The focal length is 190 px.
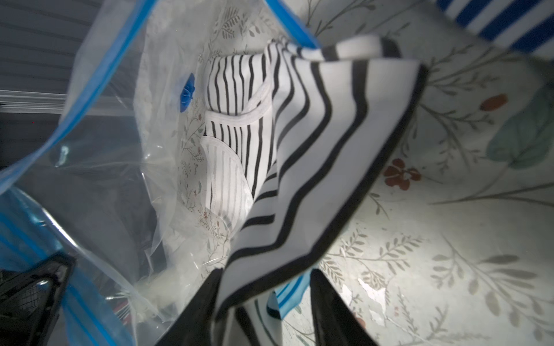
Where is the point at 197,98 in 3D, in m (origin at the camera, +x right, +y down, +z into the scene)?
(-0.112, -0.105, 0.307)

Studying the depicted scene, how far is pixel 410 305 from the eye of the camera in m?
0.12

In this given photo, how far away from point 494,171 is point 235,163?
21.5cm

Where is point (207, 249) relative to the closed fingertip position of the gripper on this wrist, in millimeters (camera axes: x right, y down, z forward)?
(-114, 87, 265)

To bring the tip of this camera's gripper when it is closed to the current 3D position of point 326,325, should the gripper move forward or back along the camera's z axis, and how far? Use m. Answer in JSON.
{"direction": "back", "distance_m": 0.025}

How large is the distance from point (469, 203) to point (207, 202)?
0.31 metres

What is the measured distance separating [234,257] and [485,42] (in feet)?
0.47

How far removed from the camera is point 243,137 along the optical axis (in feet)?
0.74

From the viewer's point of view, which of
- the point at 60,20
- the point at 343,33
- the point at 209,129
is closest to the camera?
the point at 343,33

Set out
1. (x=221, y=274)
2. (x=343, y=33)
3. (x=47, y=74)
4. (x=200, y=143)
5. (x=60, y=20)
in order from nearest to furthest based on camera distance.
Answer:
1. (x=221, y=274)
2. (x=343, y=33)
3. (x=200, y=143)
4. (x=60, y=20)
5. (x=47, y=74)

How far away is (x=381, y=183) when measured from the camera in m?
0.13

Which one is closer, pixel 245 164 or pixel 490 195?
pixel 490 195

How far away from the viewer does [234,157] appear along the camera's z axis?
0.804ft

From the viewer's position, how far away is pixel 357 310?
153 mm

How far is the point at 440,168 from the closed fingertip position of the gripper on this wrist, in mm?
106

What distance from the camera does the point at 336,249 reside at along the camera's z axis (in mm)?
159

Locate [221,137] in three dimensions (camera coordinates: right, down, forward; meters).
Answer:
(-0.064, -0.041, 0.262)

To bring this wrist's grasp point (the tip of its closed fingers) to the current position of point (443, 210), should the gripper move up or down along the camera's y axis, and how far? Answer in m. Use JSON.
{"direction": "up", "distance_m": 0.030}

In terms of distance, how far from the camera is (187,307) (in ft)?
0.24

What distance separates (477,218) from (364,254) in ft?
0.22

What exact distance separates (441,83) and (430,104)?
0.01 m

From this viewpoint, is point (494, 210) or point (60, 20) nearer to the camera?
point (494, 210)

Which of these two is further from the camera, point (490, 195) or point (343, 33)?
point (343, 33)

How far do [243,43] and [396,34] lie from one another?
0.15m

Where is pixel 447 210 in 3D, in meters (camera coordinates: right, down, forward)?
(0.097, 0.021, 0.105)

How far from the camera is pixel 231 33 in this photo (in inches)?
8.73

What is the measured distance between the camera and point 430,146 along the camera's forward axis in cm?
10.7
